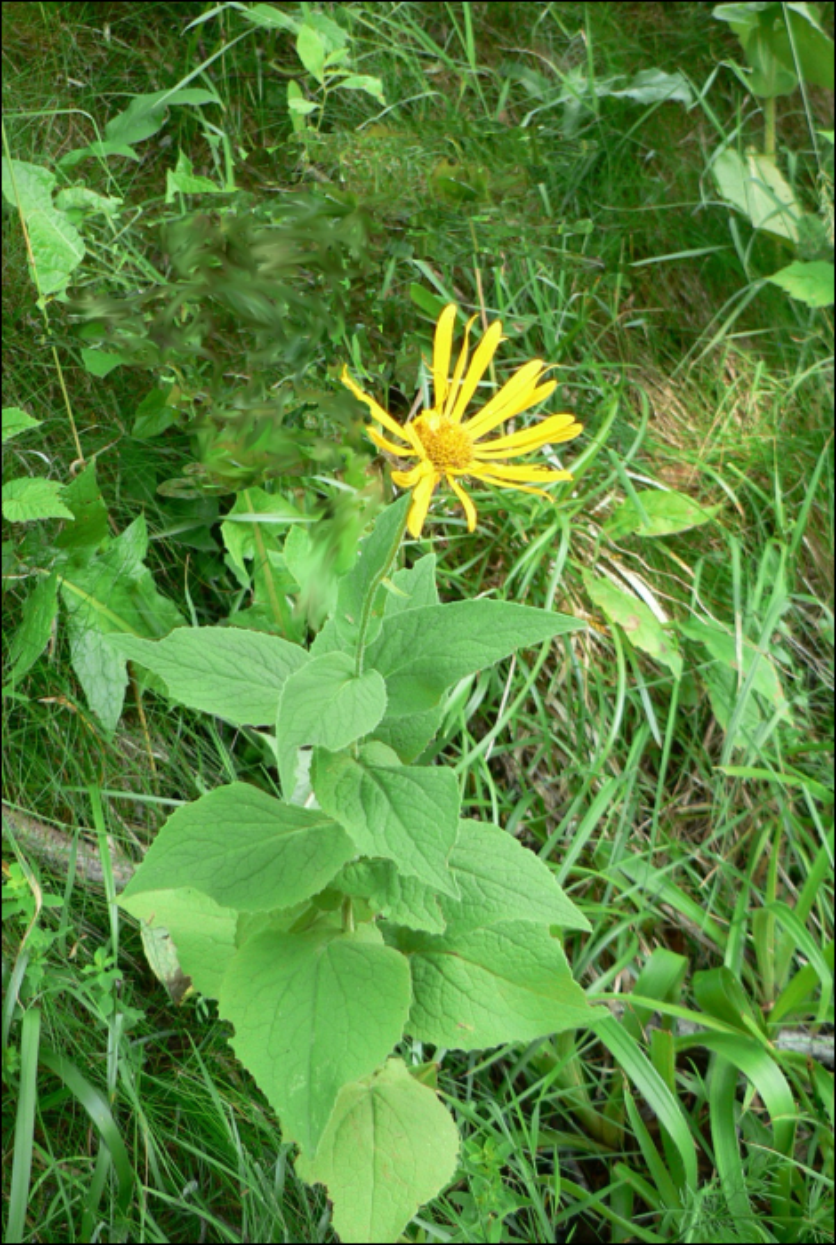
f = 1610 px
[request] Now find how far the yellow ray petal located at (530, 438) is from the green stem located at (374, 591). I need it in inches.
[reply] ~2.8 in
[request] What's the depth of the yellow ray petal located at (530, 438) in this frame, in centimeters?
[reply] ~49.7 cm
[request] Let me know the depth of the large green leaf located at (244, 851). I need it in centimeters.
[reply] ~54.8 cm
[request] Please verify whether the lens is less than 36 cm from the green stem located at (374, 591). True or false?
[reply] false
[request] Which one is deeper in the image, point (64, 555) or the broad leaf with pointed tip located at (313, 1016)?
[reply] point (64, 555)
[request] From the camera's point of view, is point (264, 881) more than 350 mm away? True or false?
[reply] true
